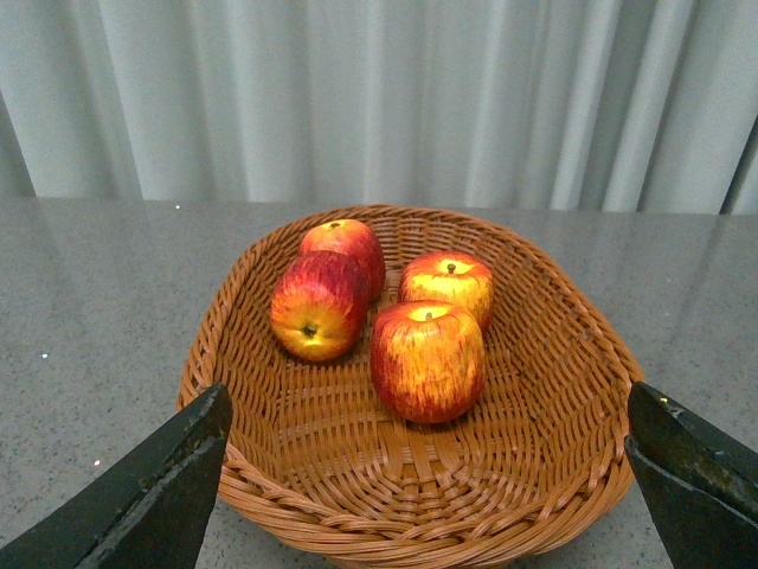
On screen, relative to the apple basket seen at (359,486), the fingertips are higher.
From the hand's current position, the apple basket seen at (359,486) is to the left.
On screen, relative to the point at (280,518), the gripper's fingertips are higher.
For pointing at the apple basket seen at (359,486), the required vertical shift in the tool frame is down.
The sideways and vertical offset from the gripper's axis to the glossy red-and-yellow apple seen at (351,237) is 3.0 centimeters to the left and 7.7 centimeters down.
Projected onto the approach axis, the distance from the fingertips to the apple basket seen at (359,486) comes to 8.4 centimeters.
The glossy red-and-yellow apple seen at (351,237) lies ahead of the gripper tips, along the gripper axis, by 25.9 centimeters.
